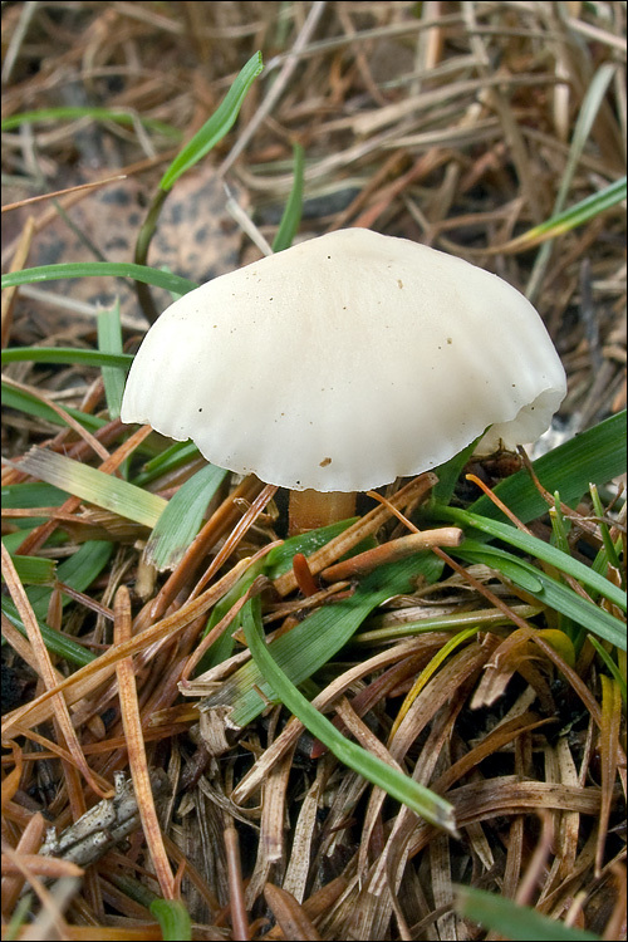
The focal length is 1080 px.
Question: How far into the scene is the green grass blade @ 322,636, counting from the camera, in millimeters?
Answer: about 101mm

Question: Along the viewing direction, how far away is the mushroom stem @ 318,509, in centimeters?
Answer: about 10.9cm

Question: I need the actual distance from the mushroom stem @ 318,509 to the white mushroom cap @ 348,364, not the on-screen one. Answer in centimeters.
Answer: about 2.3cm

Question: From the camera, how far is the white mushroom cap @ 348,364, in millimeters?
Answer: about 89mm

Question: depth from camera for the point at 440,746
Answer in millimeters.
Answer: about 95mm

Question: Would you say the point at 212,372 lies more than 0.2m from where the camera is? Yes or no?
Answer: no

